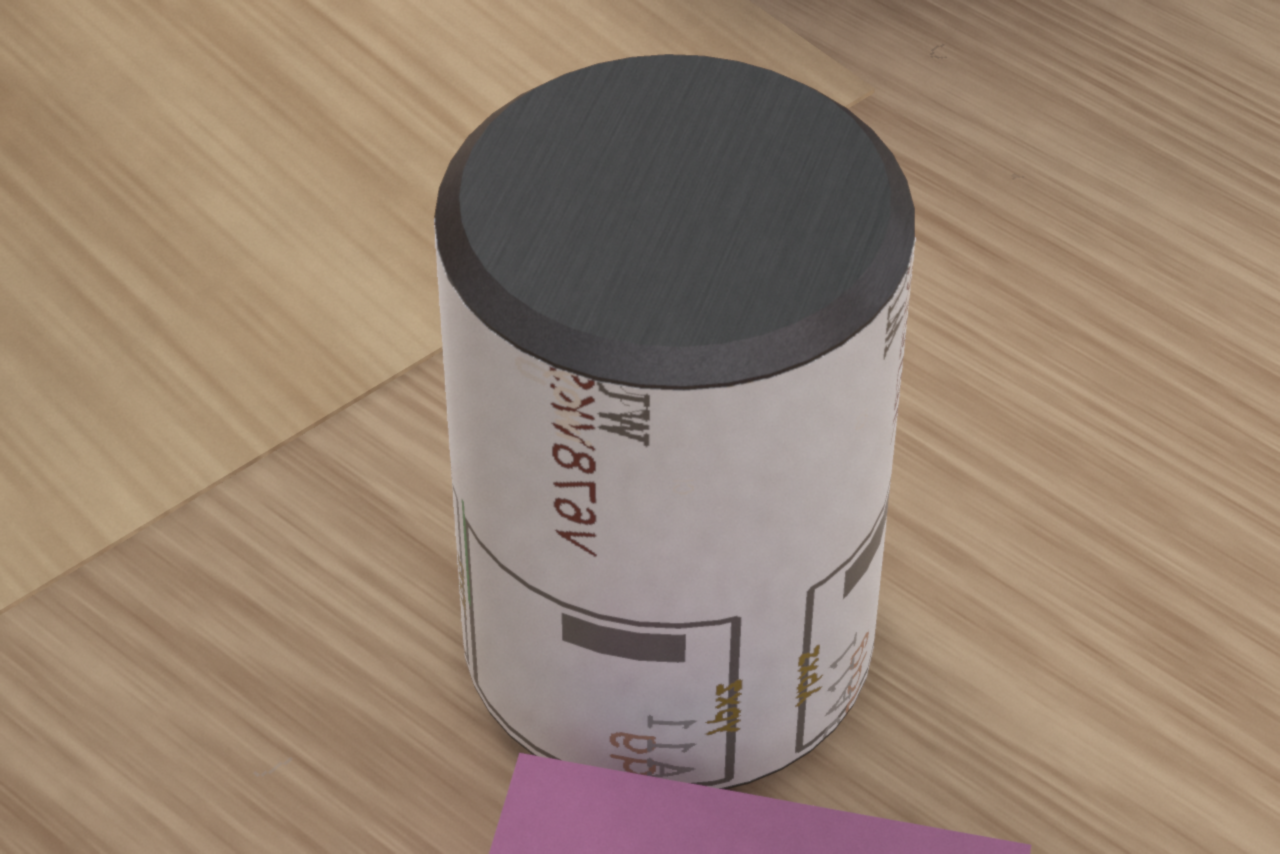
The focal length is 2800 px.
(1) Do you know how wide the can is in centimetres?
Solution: 7.2
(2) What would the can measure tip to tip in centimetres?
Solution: 12.1
